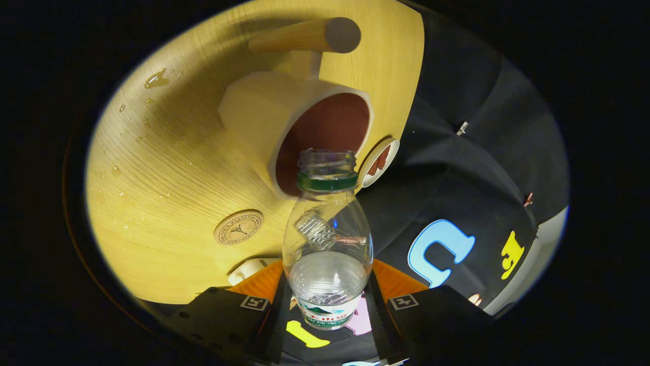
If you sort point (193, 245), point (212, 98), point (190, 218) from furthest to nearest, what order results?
point (193, 245)
point (190, 218)
point (212, 98)

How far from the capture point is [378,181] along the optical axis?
69.3cm

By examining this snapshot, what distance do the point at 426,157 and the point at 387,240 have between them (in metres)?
0.507

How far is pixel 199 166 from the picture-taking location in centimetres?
12.7

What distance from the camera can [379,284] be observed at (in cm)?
8.7

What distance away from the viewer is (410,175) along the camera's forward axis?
69.1 cm

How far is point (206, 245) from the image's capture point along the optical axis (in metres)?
0.203

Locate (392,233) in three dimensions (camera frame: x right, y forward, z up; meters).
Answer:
(0.241, 0.590, -0.191)

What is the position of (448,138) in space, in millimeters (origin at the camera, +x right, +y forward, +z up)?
(642, 693, 319)

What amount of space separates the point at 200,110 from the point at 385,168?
615 millimetres

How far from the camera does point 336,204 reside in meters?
0.088

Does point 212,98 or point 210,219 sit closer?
point 212,98

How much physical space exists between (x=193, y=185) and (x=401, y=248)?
0.654 metres

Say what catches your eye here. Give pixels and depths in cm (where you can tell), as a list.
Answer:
- half-hidden disc [380, 161]
- clear plastic bottle [327, 239]
- cream cup [284, 127]: 5.7 cm
- round cork coaster [238, 227]
- wooden table [167, 193]

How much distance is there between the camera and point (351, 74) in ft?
0.628

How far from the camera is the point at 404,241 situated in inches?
22.39

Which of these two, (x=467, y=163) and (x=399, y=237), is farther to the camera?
(x=467, y=163)
